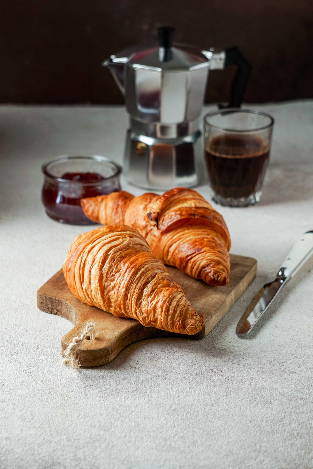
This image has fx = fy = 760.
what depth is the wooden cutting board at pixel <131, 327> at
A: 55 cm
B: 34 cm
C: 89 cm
A: 55 cm
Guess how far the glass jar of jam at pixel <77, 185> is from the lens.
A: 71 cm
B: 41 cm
A: 71 cm
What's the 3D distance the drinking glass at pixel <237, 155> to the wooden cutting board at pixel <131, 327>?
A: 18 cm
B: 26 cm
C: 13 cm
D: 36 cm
B: 26 cm
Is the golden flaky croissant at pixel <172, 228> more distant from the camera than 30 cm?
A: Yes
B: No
A: Yes
